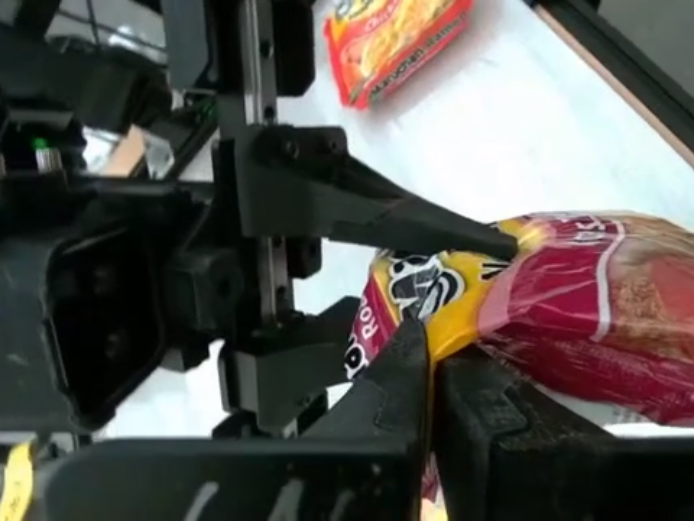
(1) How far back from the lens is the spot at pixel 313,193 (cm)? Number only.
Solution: 13.6
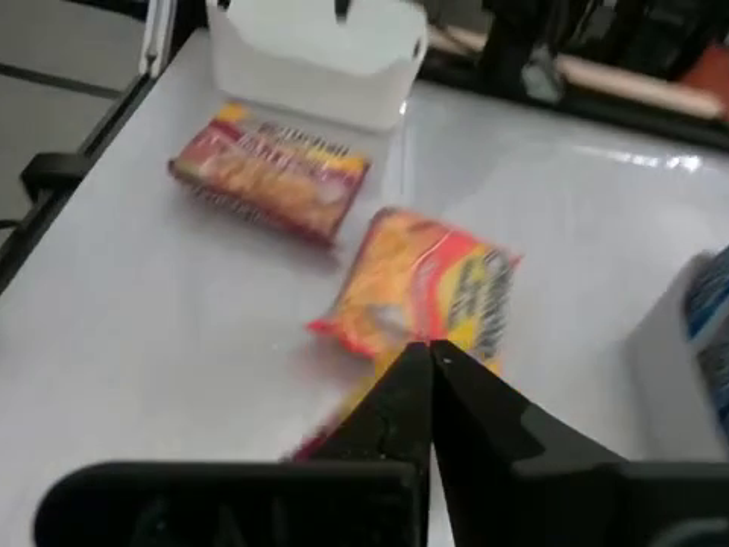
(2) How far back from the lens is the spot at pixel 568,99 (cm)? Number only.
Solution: 59.8
